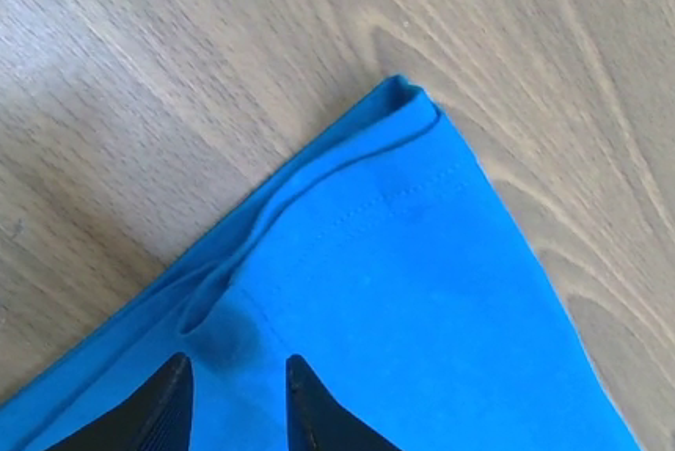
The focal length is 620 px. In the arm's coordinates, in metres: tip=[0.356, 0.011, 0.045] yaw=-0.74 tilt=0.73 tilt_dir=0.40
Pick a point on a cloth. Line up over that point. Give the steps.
Cloth: pixel (377, 261)
Where the gripper would land: (207, 342)
Offset right in the image ≈ 0.053 m
Offset up in the image ≈ 0.019 m
Image right, in the arm's axes = (cos(yaw), sin(yaw)) = (cos(-0.74), sin(-0.74)) = (0.738, -0.674)
Image up, in the arm's axes = (-sin(yaw), cos(yaw)) = (0.674, 0.738)
Move = offset right × image right + offset up × image up = 0.053 × (0.738, -0.674) + 0.019 × (0.674, 0.738) = (0.052, -0.022) m
New position = tip + move = (0.356, 0.011) + (0.052, -0.022) = (0.408, -0.011) m
Distance to move = √(0.052² + (-0.022)²) = 0.056 m
Lined up already (within 0.02 m)? 0.056 ≥ 0.02, so no
